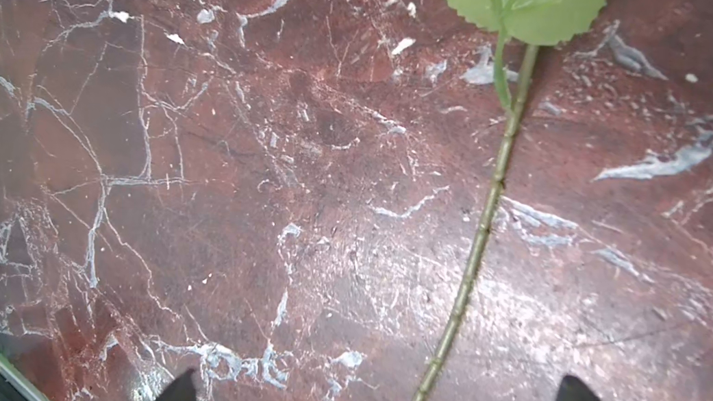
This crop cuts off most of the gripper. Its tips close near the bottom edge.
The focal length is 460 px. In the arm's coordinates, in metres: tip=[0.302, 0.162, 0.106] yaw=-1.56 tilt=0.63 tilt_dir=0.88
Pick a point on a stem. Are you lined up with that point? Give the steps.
Stem: at (531, 49)
Going straight down, the gripper lands at: (495, 260)
Offset right in the image ~ 0.013 m
Offset up in the image ~ 0.074 m
Image right, in the arm's axes = (cos(yaw), sin(yaw)) = (cos(-1.56), sin(-1.56)) = (0.011, -1.000)
Image up, in the arm's axes = (-sin(yaw), cos(yaw)) = (1.000, 0.011)
Move = offset right * image right + offset up * image up = 0.013 * (0.011, -1.000) + 0.074 * (1.000, 0.011) = (0.074, -0.012) m
New position = tip + move = (0.302, 0.162) + (0.074, -0.012) = (0.376, 0.150) m
Distance to move = sqrt(0.074**2 + (-0.012)**2) = 0.075 m
Lined up (within 0.02 m)? 0.075 >= 0.02, so no
